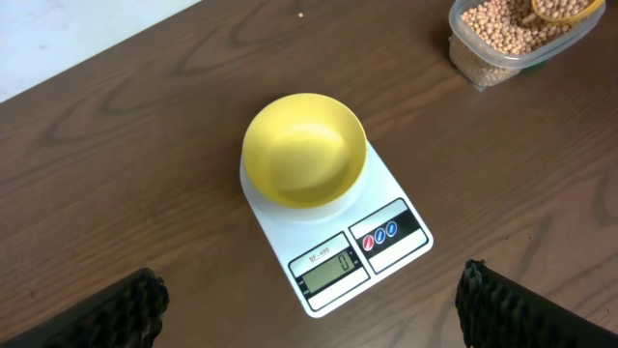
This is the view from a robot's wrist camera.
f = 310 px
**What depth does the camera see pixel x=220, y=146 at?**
Roughly 402 millimeters

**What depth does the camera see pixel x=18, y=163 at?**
Roughly 414 millimeters

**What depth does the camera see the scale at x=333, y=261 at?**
Roughly 324 millimeters

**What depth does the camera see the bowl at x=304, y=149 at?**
Roughly 339 millimeters

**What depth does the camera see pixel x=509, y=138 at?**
Roughly 377 millimeters

